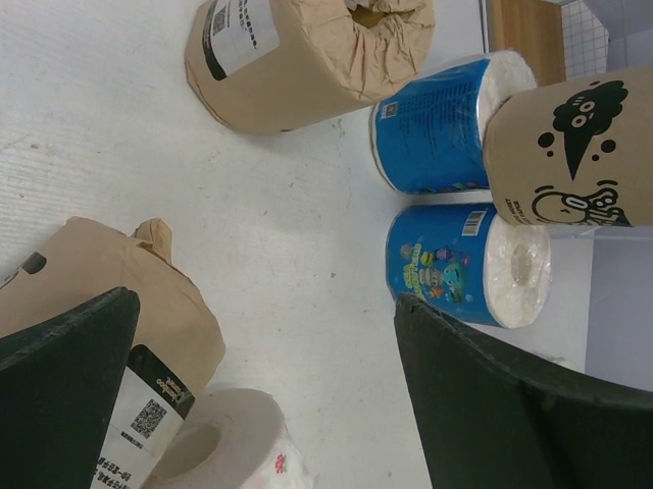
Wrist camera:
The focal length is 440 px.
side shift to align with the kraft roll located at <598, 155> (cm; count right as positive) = +19.7
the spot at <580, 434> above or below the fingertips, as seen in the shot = below
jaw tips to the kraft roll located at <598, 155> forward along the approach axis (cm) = 13.2
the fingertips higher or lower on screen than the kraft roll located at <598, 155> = lower
